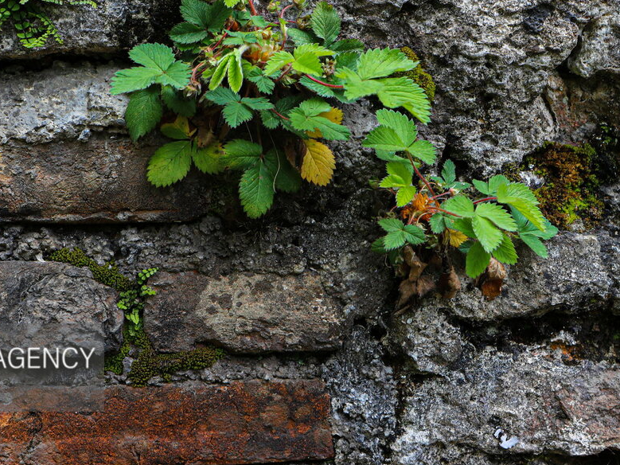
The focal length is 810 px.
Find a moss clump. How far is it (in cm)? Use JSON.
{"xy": [134, 326], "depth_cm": 52.0}
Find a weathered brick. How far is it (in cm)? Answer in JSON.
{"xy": [166, 429], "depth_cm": 50.9}
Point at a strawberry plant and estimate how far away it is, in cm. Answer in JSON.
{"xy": [292, 112], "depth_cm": 46.8}
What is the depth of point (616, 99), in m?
0.541
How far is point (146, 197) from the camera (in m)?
0.519
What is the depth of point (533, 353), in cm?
52.7
